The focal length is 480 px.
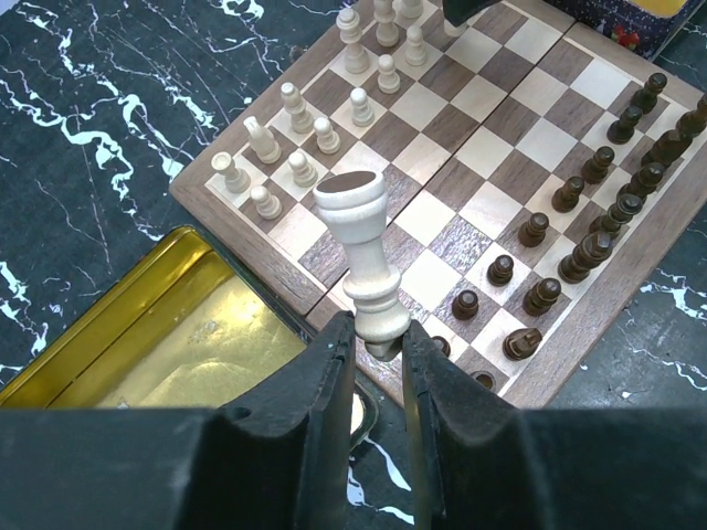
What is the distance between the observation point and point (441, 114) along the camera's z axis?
33.0cm

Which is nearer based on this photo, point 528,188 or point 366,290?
point 366,290

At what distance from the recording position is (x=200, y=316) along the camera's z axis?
0.336m

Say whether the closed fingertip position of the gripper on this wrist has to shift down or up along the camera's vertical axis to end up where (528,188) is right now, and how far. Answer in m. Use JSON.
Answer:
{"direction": "up", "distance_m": 0.069}

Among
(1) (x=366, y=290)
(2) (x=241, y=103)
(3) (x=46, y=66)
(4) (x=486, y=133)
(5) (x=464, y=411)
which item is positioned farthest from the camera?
(3) (x=46, y=66)

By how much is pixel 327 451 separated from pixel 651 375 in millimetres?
288

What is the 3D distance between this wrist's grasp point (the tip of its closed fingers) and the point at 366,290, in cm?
2.7

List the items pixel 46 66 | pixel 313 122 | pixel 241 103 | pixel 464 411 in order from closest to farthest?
pixel 464 411, pixel 313 122, pixel 241 103, pixel 46 66

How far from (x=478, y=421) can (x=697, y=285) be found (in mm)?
304

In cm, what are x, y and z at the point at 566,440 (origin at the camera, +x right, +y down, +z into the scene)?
(1.4, 1.2, 3.1)

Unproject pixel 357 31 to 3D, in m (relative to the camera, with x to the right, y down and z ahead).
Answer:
(0.003, -0.156, 0.319)

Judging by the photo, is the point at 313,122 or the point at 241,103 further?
the point at 241,103

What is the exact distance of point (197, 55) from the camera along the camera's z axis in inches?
16.23

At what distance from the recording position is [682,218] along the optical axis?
283 mm

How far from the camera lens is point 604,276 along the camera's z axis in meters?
0.280

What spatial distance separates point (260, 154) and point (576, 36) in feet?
0.785

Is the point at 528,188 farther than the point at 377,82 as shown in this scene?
No

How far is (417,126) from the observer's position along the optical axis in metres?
0.330

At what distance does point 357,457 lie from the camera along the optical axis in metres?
0.297

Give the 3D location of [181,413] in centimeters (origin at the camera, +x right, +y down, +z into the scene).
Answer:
(-1.2, 1.0, 3.4)

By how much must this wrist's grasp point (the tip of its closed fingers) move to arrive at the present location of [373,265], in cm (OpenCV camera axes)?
(-0.2, -1.9, -2.4)

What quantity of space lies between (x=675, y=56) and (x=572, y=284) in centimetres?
21.0

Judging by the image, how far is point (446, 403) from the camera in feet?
0.257

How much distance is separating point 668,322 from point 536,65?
0.197 metres

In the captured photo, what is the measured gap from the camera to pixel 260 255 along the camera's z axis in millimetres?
320

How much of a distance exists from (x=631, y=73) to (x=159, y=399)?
1.277ft

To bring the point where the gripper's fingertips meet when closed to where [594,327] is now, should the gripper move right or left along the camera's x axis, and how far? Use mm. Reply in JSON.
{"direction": "right", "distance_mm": 135}
